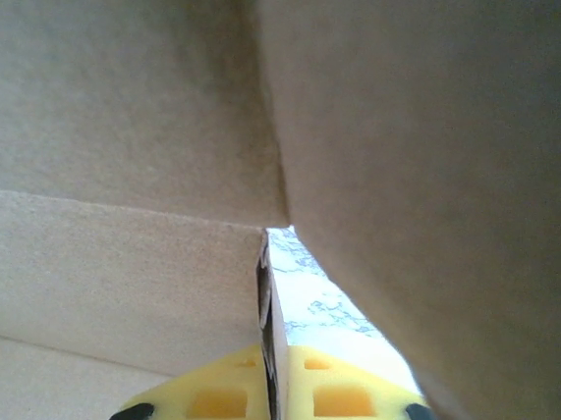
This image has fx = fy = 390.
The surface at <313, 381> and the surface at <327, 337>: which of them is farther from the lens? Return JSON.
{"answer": "surface at <327, 337>"}
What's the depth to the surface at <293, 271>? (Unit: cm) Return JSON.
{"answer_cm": 32.5}
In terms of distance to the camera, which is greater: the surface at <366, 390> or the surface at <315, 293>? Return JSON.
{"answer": "surface at <315, 293>"}
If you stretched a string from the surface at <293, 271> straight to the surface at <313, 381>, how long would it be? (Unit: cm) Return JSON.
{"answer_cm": 25.4}
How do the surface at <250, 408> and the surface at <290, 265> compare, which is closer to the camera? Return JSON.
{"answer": "surface at <250, 408>"}
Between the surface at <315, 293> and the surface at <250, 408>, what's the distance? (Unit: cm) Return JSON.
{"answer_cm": 25.4}
